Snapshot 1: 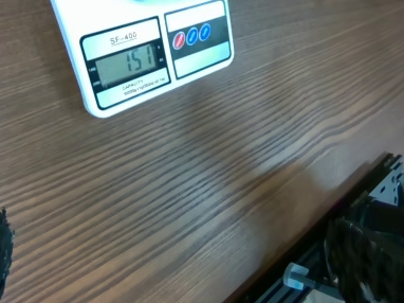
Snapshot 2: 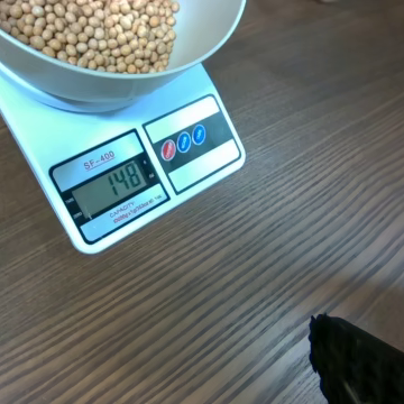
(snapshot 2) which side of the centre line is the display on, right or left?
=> left
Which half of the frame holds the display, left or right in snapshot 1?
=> left
